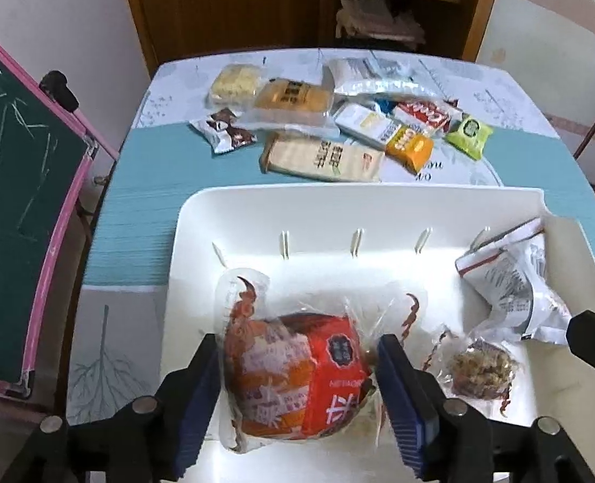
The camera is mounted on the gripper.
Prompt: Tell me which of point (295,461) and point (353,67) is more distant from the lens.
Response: point (353,67)

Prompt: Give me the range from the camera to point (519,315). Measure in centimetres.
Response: 21

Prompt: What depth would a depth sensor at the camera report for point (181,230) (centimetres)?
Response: 20

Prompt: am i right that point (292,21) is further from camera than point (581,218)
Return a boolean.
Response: true

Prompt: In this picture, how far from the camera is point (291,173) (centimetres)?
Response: 34

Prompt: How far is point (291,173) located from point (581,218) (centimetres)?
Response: 38

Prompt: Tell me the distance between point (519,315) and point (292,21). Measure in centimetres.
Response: 155

